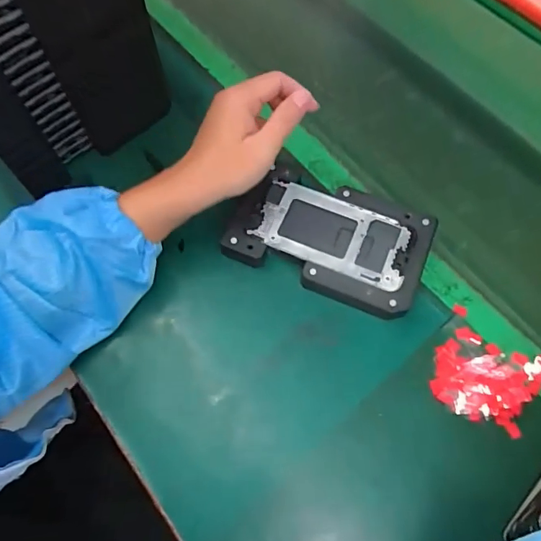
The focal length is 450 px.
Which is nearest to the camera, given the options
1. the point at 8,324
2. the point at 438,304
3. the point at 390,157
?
the point at 8,324

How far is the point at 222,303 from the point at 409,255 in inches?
7.40

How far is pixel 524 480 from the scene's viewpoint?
0.37 meters

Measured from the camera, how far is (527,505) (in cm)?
36.4

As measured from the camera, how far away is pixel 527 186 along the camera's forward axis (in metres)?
0.50

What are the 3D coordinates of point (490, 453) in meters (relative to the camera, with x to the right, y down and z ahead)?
(0.188, 0.156, 0.381)

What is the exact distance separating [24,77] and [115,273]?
0.611ft

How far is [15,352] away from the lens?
356 millimetres

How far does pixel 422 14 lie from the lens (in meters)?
0.65

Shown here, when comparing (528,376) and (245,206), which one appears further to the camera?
(245,206)

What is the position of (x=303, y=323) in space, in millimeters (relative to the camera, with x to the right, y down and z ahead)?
(32, 51, 431)

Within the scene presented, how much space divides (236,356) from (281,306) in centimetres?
6.5

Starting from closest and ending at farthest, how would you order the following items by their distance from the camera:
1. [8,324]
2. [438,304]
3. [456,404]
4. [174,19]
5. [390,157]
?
[8,324]
[456,404]
[438,304]
[390,157]
[174,19]

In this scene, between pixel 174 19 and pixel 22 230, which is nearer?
pixel 22 230

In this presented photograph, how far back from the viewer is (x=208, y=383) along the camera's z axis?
409 mm

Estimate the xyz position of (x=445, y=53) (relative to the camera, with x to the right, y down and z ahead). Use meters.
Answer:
(0.249, -0.309, 0.632)

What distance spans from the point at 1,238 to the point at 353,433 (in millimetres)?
344

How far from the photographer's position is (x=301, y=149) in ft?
1.67

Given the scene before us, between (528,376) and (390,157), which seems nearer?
(528,376)

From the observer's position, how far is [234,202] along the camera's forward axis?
458 mm

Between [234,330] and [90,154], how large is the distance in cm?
25.6

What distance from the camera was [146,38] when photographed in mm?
431

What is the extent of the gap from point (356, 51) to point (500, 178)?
0.26 m
